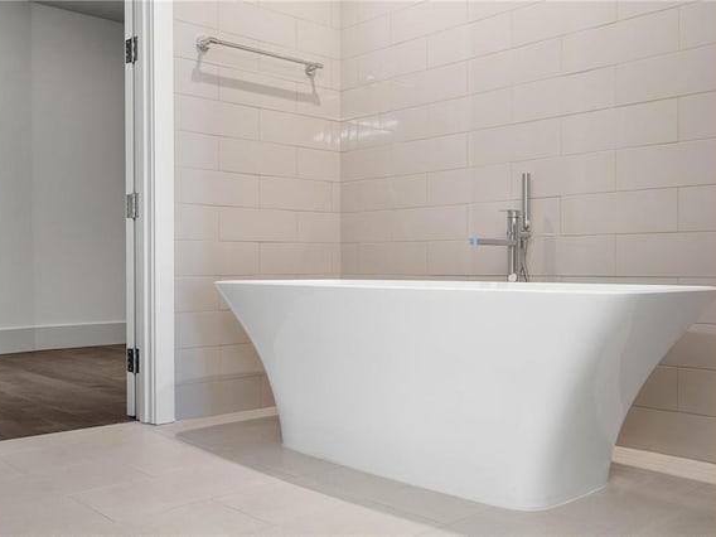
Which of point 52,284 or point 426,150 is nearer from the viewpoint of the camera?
point 426,150

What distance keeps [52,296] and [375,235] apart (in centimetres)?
341

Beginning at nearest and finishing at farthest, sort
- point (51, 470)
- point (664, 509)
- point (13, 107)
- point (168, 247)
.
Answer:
point (664, 509) → point (51, 470) → point (168, 247) → point (13, 107)

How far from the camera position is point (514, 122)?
3.23 meters

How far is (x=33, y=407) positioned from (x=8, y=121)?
3013mm

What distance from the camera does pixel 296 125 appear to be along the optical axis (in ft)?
12.7

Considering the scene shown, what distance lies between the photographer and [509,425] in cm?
211

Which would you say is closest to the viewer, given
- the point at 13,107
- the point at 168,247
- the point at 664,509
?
the point at 664,509

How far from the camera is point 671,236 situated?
8.93ft

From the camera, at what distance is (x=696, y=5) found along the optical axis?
8.75 feet

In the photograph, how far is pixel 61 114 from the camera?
20.2 feet

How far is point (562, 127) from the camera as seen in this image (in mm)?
3055

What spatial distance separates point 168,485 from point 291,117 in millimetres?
2091

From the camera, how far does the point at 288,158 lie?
3822mm

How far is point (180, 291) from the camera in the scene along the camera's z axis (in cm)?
337

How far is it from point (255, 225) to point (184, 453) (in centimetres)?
126

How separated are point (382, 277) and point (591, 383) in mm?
1861

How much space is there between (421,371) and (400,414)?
189mm

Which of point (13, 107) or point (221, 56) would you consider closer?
point (221, 56)

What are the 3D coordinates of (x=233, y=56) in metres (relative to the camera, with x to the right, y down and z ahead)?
(-0.60, -1.03, 3.60)

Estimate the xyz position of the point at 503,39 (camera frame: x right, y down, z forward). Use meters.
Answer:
(0.63, -1.00, 3.27)

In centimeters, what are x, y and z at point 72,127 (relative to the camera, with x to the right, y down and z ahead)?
(-239, -118, 622)

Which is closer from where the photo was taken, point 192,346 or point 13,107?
point 192,346
